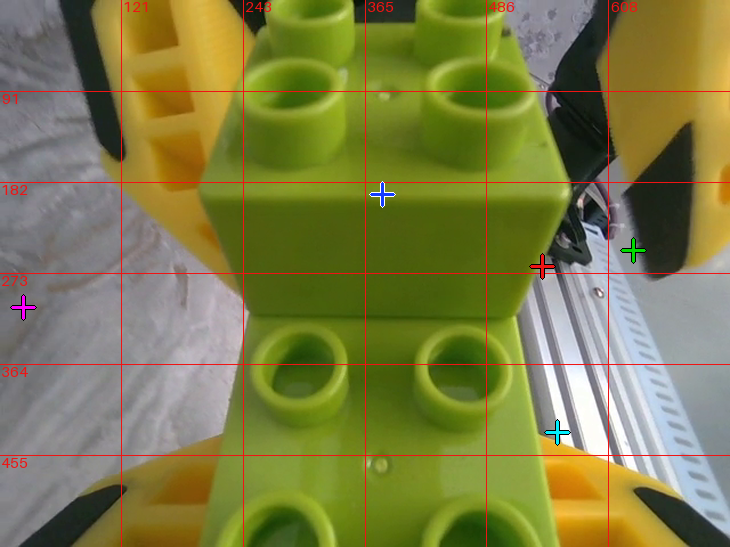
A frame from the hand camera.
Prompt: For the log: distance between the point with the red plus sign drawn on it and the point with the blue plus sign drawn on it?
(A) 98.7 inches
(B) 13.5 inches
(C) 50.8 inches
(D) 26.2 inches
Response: B

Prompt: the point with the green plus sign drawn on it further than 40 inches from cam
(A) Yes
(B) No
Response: B

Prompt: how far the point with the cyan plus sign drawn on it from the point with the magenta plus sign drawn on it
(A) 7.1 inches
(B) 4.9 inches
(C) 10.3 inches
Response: C

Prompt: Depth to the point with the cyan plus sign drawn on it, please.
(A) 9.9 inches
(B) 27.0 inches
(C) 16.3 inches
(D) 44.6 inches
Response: A

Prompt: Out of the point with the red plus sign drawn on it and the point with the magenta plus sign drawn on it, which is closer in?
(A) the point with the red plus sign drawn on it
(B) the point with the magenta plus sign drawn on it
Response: B

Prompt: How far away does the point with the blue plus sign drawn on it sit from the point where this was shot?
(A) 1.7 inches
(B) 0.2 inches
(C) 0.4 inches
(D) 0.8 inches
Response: A

